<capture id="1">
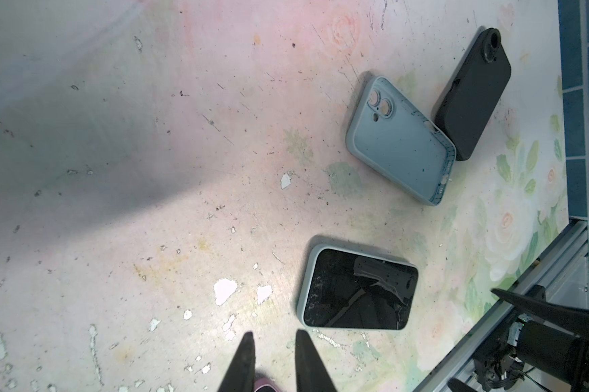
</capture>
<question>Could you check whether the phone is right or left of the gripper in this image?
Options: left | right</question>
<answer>right</answer>
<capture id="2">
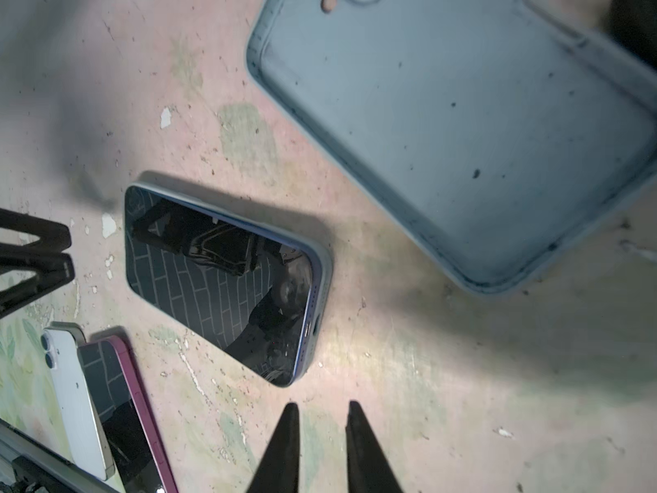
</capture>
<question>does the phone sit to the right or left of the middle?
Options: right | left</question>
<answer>left</answer>
